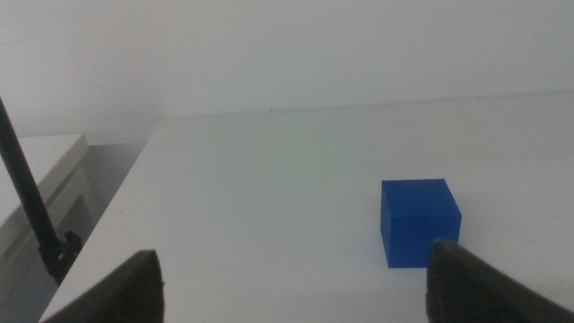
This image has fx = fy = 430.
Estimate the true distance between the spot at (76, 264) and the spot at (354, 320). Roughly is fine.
24 centimetres
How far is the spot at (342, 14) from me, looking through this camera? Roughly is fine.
57 centimetres
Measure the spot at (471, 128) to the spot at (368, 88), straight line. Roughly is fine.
15 centimetres
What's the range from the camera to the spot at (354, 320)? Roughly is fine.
30 centimetres
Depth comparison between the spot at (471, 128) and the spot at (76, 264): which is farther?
the spot at (471, 128)
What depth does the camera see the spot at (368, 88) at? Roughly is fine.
62 centimetres
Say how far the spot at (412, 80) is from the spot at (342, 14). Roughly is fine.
13 centimetres
